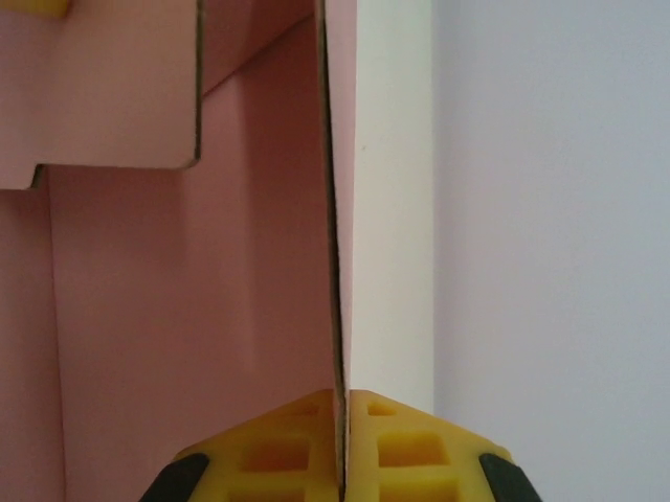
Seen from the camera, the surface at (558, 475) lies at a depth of 0.51 m.
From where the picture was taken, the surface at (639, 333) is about 0.43 m away.
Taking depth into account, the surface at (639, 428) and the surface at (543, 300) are 0.17 m apart.
